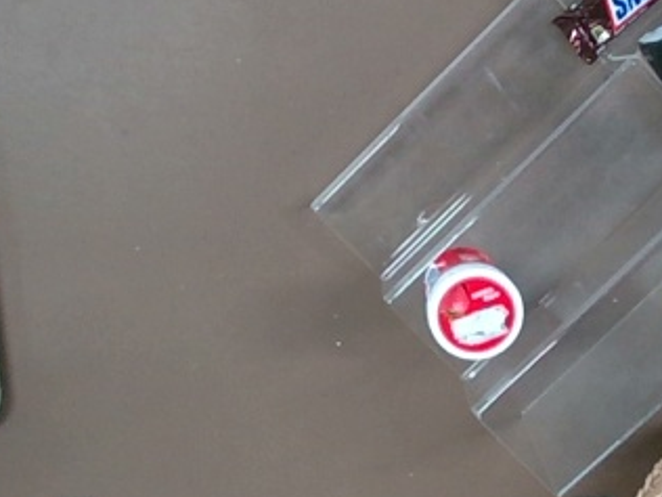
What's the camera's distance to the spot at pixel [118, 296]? 651 mm
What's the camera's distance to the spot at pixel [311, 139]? 617 mm
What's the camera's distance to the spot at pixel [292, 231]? 631 mm
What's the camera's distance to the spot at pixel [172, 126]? 624 mm
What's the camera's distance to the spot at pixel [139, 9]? 610 mm
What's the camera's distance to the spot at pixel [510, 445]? 640 mm
